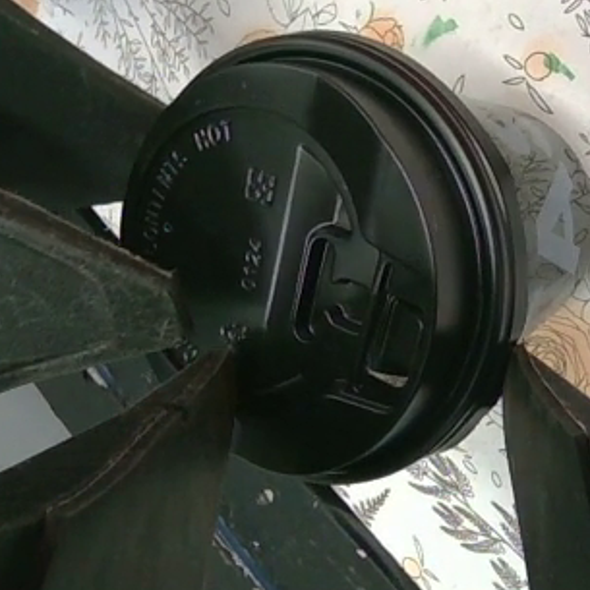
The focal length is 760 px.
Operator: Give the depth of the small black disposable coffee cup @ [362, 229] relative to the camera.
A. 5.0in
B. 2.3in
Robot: A.
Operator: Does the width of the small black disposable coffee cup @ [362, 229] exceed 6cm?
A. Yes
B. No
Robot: A.
